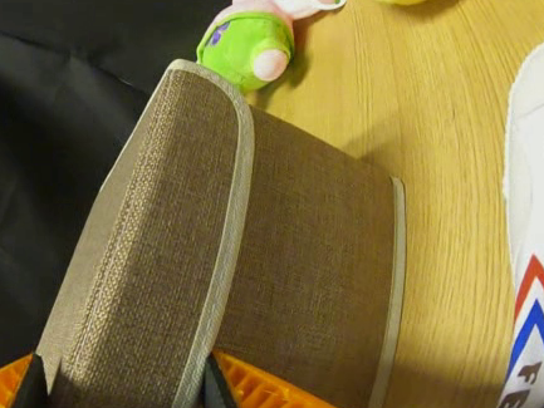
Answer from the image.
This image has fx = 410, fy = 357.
In camera coordinates, the beige fabric storage box @ column 314, row 274 has a depth of 19.0 cm.
The depth at pixel column 161, row 367 is 11.8 cm.
In the comparison between the light wooden table @ column 440, row 98 and pixel column 42, row 91, the closer to the camera is the light wooden table @ column 440, row 98.
The distance from the camera to pixel column 185, row 211 comes out to 13.8 cm.
